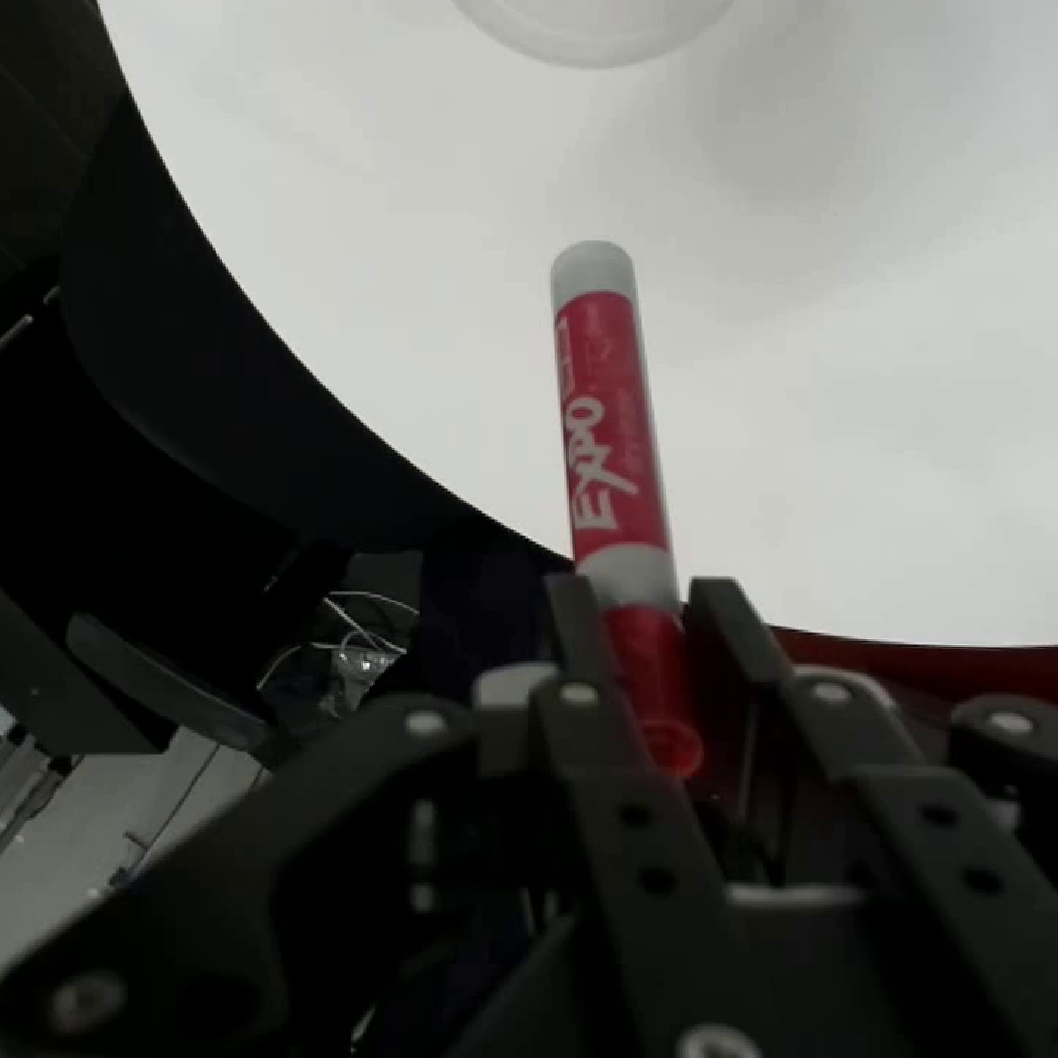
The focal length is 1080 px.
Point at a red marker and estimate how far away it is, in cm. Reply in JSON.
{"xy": [613, 472], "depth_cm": 18.5}
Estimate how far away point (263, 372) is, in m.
0.913
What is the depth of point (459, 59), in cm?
40.4
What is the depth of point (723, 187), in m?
0.405
